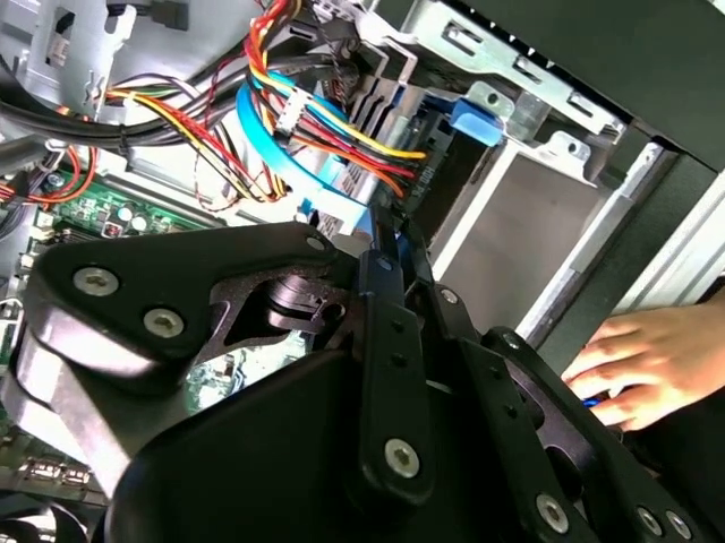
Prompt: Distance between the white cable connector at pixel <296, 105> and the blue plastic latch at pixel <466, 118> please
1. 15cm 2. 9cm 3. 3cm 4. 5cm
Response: 4

